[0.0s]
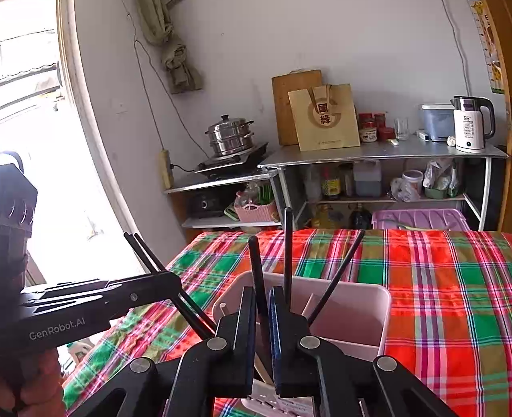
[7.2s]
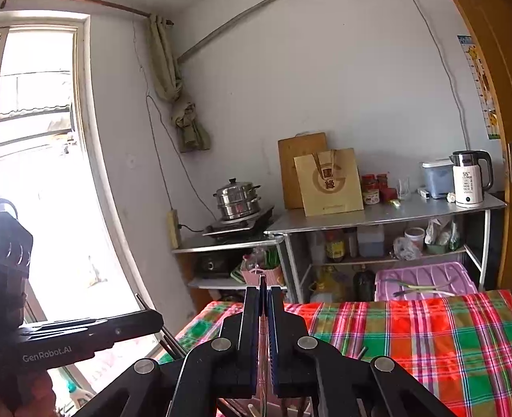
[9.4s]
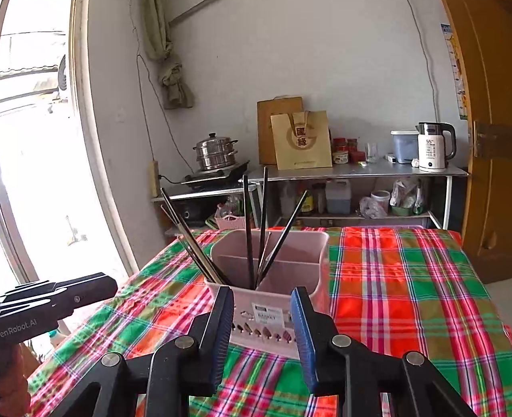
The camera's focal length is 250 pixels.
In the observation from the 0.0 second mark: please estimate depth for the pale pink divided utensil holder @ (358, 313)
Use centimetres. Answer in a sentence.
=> It's about 19.1 cm away.
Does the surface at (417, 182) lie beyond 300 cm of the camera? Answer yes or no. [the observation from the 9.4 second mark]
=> No
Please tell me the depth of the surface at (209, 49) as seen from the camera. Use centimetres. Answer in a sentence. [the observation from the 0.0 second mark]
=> The depth is 141.5 cm.
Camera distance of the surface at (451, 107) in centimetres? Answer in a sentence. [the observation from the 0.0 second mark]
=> I'd estimate 82.6 cm.
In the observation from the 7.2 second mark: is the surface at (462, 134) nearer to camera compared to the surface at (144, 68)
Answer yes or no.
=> Yes
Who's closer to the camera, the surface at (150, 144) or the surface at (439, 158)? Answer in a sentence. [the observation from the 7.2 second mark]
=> The surface at (439, 158) is closer.
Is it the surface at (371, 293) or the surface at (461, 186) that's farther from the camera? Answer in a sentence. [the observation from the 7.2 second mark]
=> The surface at (371, 293) is the more distant one.
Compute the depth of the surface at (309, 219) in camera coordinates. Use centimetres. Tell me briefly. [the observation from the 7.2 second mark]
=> Roughly 121.8 cm.
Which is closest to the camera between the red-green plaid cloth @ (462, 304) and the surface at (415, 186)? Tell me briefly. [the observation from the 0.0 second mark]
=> the red-green plaid cloth @ (462, 304)
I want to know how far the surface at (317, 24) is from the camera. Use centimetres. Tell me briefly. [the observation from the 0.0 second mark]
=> Around 111.9 cm.
